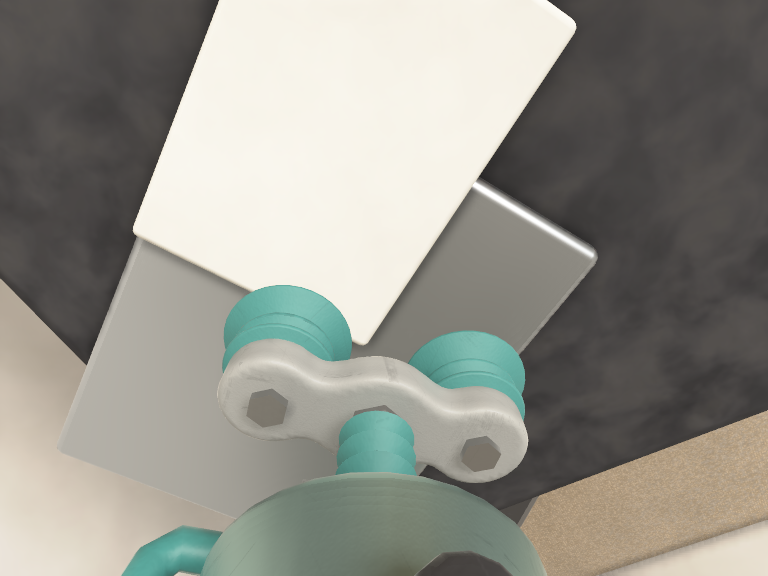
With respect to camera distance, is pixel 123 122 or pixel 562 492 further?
pixel 562 492

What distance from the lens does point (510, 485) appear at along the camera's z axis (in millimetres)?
422

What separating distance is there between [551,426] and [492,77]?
0.880 ft

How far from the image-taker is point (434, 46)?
0.821 feet

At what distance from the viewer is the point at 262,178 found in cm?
27.9

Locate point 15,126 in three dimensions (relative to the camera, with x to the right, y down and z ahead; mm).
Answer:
(-217, -95, 295)

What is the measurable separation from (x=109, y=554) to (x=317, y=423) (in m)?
1.060

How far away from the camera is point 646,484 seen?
4.719 feet

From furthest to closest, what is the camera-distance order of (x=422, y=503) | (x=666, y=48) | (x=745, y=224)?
(x=745, y=224)
(x=666, y=48)
(x=422, y=503)

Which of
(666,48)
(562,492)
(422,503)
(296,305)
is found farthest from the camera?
(562,492)

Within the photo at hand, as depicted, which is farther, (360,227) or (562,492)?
(562,492)

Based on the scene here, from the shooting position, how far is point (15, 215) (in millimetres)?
319

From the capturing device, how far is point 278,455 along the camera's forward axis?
38.4cm

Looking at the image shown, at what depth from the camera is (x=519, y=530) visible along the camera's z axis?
6.8cm

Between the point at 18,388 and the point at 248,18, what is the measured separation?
952 millimetres

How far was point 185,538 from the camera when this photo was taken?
7.3 cm

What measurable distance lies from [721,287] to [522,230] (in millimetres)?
154

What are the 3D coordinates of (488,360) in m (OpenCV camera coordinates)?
(0.027, 0.018, 0.127)

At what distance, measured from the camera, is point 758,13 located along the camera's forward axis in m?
0.269

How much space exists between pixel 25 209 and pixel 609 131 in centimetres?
36.4

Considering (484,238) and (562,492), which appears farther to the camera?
(562,492)

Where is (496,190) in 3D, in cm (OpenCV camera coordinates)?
(6.7, -5.8, 29.8)

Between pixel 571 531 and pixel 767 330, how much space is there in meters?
1.401
